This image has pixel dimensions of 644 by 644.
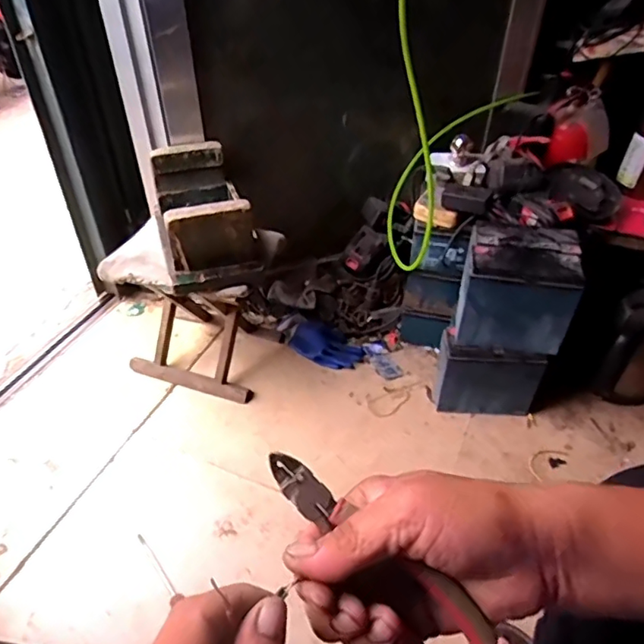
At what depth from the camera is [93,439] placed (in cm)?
109.1

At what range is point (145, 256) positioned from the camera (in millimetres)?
1037

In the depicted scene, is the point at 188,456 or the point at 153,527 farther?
the point at 188,456

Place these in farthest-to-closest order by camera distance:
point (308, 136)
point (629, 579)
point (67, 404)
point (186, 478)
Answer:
point (308, 136) → point (67, 404) → point (186, 478) → point (629, 579)

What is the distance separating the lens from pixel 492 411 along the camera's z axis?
1120 mm

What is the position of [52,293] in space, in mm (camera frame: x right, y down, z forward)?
(-734, -77, 1504)

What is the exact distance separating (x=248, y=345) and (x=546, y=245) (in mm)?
648

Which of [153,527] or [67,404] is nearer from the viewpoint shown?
[153,527]

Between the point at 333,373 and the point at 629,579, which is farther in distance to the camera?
the point at 333,373

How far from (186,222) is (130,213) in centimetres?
54.2

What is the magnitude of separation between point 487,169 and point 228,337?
645 mm

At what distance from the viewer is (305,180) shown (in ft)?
4.49

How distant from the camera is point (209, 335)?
130.2cm

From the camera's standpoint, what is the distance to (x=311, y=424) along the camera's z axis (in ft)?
3.61

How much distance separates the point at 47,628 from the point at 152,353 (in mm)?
561

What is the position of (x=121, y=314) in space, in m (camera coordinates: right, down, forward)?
(-0.494, -0.018, 1.360)

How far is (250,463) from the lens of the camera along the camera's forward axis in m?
1.03

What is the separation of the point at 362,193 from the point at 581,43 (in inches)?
22.19

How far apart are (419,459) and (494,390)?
0.697 feet

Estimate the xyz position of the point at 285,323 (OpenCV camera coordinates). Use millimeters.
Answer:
(-87, 3, 1307)

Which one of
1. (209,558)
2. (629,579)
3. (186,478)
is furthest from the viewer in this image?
(186,478)

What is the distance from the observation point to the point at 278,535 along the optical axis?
0.94 m

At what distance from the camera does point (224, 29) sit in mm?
1089
